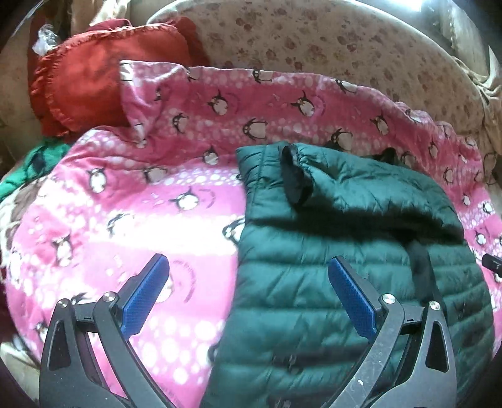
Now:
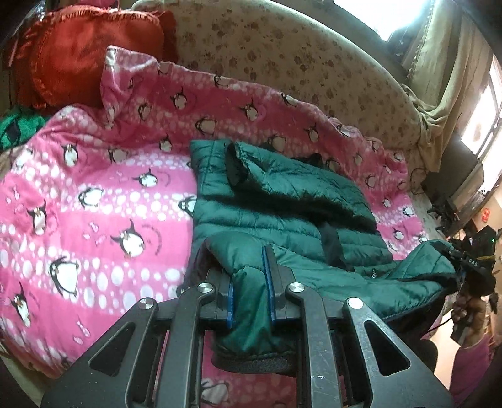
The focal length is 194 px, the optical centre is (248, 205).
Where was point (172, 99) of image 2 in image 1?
[210, 105]
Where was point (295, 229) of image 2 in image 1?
[378, 258]
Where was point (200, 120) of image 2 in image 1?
[247, 123]
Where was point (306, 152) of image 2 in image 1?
[378, 147]
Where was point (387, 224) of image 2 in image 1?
[469, 227]
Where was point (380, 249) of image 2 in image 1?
[469, 267]
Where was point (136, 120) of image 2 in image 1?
[172, 133]
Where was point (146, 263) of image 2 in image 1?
[174, 311]
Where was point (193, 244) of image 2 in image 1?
[236, 291]
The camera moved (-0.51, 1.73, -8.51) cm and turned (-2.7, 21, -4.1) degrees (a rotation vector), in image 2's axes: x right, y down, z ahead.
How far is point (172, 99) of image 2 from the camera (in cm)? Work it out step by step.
Match in image 1: (210, 105)
Lens distortion: too large to triangulate
Estimated depth ≈ 39.5 cm
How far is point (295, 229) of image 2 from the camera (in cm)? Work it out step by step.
Match in image 1: (378, 258)
Lens distortion: too large to triangulate
Estimated depth ≈ 30.4 cm
